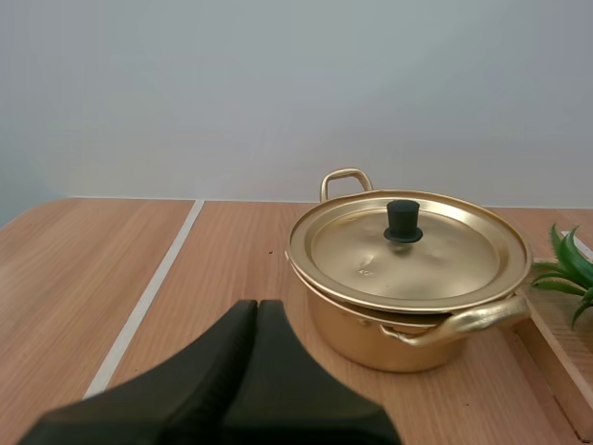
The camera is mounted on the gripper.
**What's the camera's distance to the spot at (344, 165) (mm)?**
470

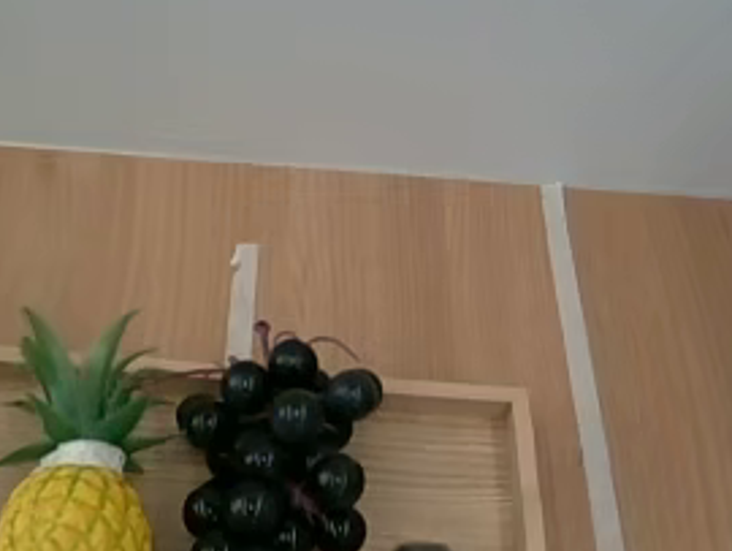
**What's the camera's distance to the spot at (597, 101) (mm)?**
543

